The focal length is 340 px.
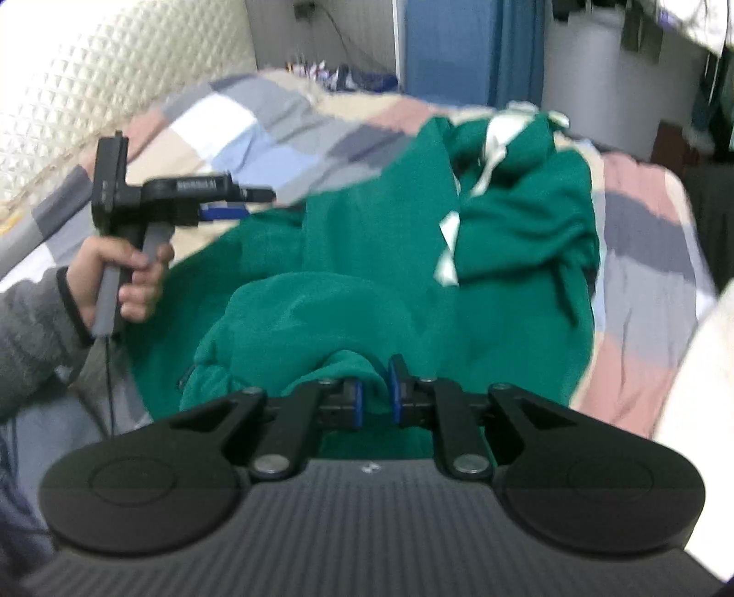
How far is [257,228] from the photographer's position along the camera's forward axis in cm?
44.0

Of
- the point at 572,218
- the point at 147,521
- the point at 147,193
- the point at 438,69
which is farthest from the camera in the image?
the point at 438,69

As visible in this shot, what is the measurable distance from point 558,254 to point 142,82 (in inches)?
46.70

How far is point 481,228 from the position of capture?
382 mm

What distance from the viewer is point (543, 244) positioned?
0.36 meters

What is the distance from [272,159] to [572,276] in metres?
0.63

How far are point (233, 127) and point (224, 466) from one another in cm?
87.1

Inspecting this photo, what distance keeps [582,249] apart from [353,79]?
141.4cm

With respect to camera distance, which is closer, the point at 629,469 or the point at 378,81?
the point at 629,469

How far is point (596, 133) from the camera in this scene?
182.2cm

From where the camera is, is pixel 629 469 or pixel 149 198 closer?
pixel 629 469

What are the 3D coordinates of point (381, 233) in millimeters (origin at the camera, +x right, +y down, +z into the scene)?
(10, -63, 398)

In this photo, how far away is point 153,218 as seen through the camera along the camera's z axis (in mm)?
271

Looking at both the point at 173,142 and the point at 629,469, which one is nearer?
the point at 629,469

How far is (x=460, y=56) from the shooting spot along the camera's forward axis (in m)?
1.19

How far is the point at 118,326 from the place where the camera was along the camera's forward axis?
26.6cm

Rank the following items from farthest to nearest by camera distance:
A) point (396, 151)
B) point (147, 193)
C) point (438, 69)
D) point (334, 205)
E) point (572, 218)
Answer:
point (438, 69)
point (396, 151)
point (334, 205)
point (572, 218)
point (147, 193)

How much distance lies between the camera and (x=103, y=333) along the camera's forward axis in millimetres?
253

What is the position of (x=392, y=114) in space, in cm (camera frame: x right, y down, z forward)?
(5.1, -44.4, 79.7)

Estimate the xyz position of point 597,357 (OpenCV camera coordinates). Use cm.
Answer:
(24.5, 7.6, 30.8)

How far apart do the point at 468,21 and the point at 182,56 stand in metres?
1.12

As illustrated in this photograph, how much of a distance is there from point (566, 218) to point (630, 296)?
0.14m

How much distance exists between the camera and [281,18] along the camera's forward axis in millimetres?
1176
